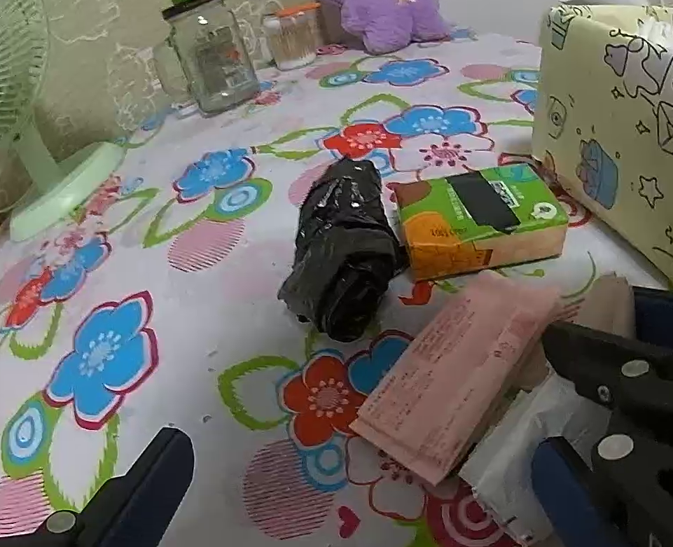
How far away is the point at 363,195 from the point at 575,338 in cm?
12.5

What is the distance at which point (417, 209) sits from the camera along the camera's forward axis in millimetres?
189

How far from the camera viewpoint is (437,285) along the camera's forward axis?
18.7 cm

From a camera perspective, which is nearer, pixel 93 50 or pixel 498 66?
pixel 498 66

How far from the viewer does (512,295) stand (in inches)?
6.35

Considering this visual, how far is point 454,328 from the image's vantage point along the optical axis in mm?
157

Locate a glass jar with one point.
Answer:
[211,47]

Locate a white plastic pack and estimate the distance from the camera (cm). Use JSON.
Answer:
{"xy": [522, 454], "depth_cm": 10.6}

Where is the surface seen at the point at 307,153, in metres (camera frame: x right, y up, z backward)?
(-0.022, 0.089, -0.311)

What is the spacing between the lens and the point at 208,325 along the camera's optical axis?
207 mm

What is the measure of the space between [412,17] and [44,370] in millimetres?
521

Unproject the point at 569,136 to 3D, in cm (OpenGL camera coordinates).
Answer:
(11.1, 6.9, -18.0)

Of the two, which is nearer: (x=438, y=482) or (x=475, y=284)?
(x=438, y=482)

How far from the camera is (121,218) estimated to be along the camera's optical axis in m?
0.331

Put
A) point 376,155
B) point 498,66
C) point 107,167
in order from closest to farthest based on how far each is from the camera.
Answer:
point 376,155 → point 498,66 → point 107,167

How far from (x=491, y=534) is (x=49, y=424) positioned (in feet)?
0.722

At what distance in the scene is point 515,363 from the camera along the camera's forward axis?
13.9cm

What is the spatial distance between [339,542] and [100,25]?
615 millimetres

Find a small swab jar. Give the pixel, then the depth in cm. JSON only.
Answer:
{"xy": [293, 39], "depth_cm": 49.1}

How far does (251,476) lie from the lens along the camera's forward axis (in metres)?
0.143
